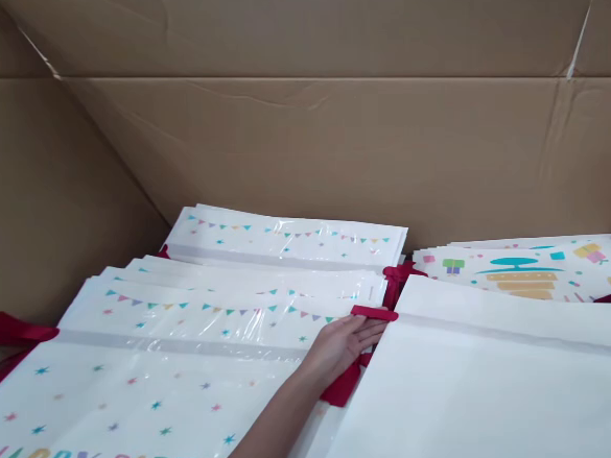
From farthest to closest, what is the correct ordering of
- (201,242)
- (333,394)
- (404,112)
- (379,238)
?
(201,242) → (379,238) → (404,112) → (333,394)

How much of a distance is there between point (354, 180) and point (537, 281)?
1.377ft

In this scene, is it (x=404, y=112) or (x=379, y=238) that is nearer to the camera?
(x=404, y=112)

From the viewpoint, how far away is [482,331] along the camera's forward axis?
15.15 inches

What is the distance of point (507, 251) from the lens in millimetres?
572

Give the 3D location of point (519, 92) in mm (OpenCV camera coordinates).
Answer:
(298, -272, 413)

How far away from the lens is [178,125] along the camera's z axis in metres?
0.629

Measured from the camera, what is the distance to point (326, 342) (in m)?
0.414

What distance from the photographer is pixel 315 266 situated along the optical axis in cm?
58.4

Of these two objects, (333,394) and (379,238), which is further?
(379,238)

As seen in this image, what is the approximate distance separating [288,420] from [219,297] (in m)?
0.280

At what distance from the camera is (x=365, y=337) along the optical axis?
1.472 ft

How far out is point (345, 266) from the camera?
1.852 feet

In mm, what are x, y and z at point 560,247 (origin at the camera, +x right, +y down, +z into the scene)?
(492, 49, 528)

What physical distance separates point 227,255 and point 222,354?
0.219 meters

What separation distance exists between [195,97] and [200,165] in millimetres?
148

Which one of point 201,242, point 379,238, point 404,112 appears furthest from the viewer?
point 201,242

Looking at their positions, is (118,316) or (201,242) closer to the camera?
(118,316)

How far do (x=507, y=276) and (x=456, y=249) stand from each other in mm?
131

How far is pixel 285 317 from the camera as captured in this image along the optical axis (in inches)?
20.63

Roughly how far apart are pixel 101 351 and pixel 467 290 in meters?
0.507

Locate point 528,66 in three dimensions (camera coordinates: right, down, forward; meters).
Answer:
(0.293, -0.305, 0.386)

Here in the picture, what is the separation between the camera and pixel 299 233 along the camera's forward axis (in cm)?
64.6
